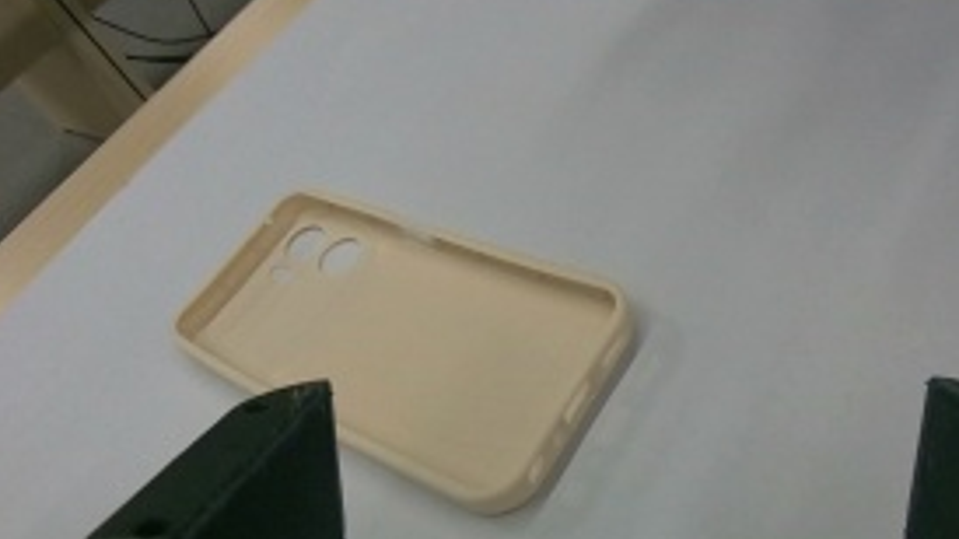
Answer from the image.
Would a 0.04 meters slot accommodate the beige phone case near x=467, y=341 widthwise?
No

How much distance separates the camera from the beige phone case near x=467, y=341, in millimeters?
250

